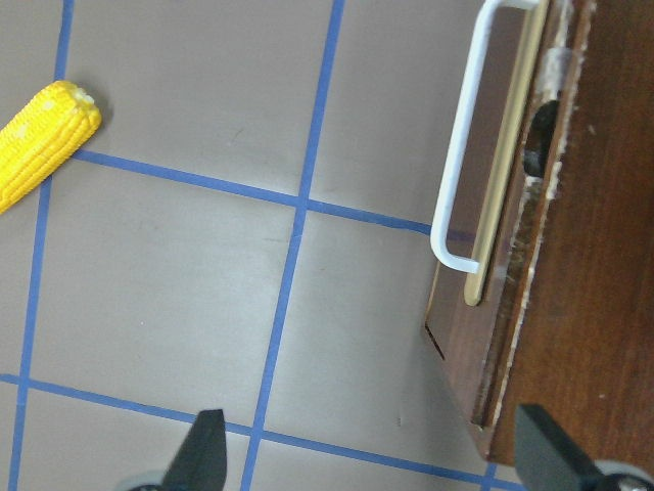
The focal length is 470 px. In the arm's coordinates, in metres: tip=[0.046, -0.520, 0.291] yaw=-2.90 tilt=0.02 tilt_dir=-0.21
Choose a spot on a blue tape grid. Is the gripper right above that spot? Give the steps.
Blue tape grid: pixel (302, 204)
Going straight down, the gripper lands at: (350, 275)
Offset right in the picture ≈ -0.043 m
Offset up in the picture ≈ 0.068 m
Picture right, in the arm's axes = (cos(yaw), sin(yaw)) = (cos(-2.90), sin(-2.90)) = (-0.971, -0.239)
Picture up, in the arm's axes = (-sin(yaw), cos(yaw)) = (0.239, -0.971)
Move = offset right × picture right + offset up × picture up = -0.043 × (-0.971, -0.239) + 0.068 × (0.239, -0.971) = (0.058, -0.056) m
New position = tip + move = (0.046, -0.520) + (0.058, -0.056) = (0.104, -0.576) m
Distance to move = √(0.058² + (-0.056)²) = 0.081 m
Lined up (within 0.02 m)? 0.081 ≥ 0.02, so no
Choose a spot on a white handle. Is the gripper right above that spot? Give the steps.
White handle: pixel (466, 265)
Going straight down, the gripper lands at: (350, 275)
Offset right in the picture ≈ 0.067 m
Offset up in the picture ≈ 0.033 m
Picture right, in the arm's axes = (cos(yaw), sin(yaw)) = (cos(-2.90), sin(-2.90)) = (-0.971, -0.239)
Picture up, in the arm's axes = (-sin(yaw), cos(yaw)) = (0.239, -0.971)
Move = offset right × picture right + offset up × picture up = 0.067 × (-0.971, -0.239) + 0.033 × (0.239, -0.971) = (-0.057, -0.048) m
New position = tip + move = (0.046, -0.520) + (-0.057, -0.048) = (-0.011, -0.568) m
Distance to move = √((-0.057)² + (-0.048)²) = 0.075 m
Lined up (within 0.02 m)? 0.075 ≥ 0.02, so no
